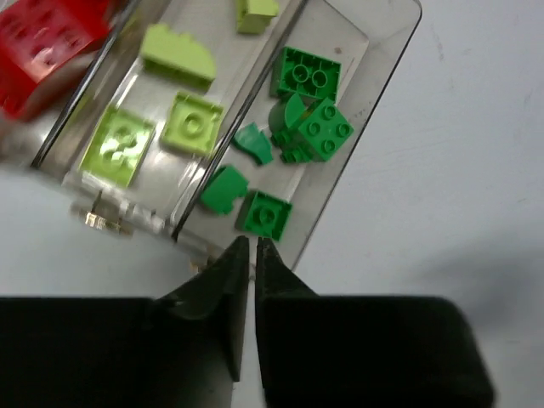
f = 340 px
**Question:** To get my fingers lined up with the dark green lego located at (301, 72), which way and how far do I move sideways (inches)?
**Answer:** 1.2 in to the right

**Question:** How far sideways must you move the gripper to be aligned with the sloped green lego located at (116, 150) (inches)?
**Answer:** 3.6 in to the left

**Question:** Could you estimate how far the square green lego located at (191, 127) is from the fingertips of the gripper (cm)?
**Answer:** ~9.8 cm

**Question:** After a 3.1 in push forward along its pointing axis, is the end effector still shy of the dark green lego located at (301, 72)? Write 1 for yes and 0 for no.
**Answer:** 1

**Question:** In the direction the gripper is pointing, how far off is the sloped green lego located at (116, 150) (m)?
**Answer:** ~0.081 m

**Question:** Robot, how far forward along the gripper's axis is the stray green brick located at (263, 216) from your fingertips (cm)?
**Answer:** ~7.1 cm

